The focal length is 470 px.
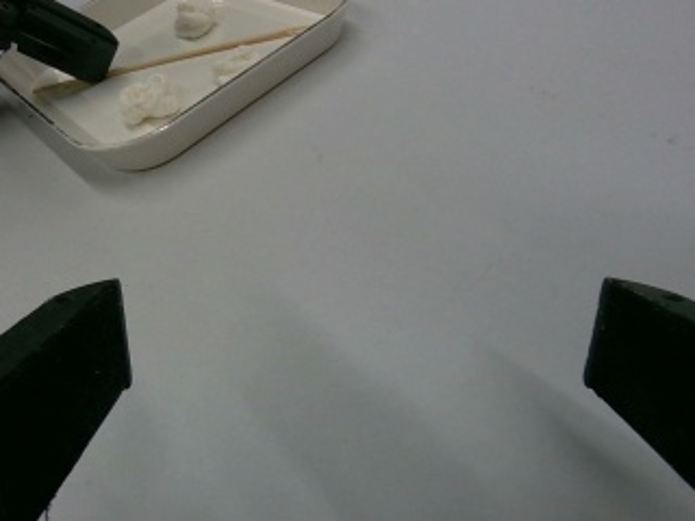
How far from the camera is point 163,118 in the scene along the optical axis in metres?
0.20

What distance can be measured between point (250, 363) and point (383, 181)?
0.08 meters

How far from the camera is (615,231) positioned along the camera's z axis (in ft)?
0.47

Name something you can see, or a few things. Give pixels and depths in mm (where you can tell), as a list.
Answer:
- skewer (211,51)
- tray (211,120): 192 mm

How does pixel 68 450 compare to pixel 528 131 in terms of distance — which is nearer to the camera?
pixel 68 450

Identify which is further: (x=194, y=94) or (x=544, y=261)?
(x=194, y=94)

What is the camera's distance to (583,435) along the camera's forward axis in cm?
10.9

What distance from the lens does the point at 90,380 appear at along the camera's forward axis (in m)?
0.07

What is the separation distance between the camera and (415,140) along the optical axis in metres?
0.18

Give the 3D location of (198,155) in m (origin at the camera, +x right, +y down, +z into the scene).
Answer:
(-0.062, -0.044, 0.191)

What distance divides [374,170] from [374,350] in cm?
7.2

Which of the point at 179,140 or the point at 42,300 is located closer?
the point at 42,300

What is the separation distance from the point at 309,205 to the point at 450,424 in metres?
0.09

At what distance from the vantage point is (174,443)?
118mm

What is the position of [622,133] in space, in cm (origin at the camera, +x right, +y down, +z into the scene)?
(9.3, -4.3, 16.7)

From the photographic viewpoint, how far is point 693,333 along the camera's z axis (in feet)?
0.23

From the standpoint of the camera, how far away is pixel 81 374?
0.07 m
